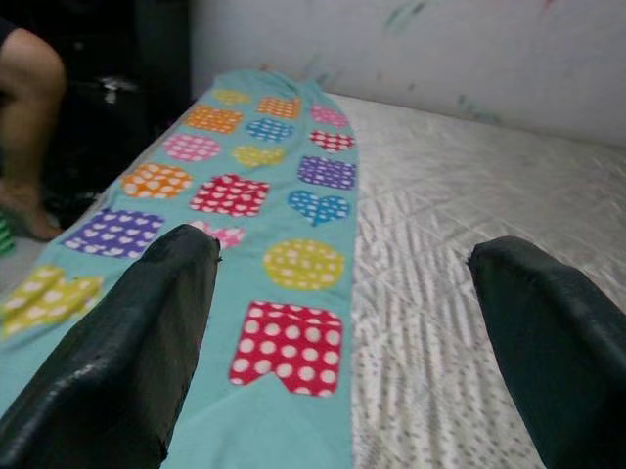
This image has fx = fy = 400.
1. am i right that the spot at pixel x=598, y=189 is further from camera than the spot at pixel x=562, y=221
Yes.
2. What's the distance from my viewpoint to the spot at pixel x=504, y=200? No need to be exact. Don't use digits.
Ninety-five centimetres.
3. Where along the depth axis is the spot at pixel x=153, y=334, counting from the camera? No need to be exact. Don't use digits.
Six centimetres.
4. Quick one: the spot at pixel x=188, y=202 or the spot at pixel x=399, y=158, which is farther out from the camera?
The spot at pixel x=399, y=158.
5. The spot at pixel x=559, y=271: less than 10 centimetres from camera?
Yes.
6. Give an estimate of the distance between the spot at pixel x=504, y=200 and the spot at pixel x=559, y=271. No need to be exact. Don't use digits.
Ninety-seven centimetres.
